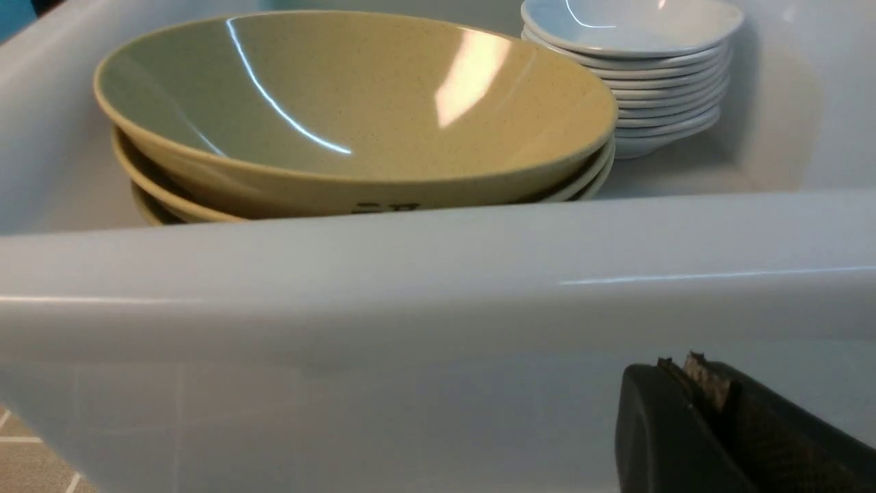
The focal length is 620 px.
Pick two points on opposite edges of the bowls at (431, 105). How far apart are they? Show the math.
Physical size ≈ 20.8 cm
Edge pixels: (114, 124), (612, 95)
Apparent size = √((612 − 114)² + (124 − 95)²) = 499 px
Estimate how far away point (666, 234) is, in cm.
13.6
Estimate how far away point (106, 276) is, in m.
0.131
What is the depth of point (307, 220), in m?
0.144
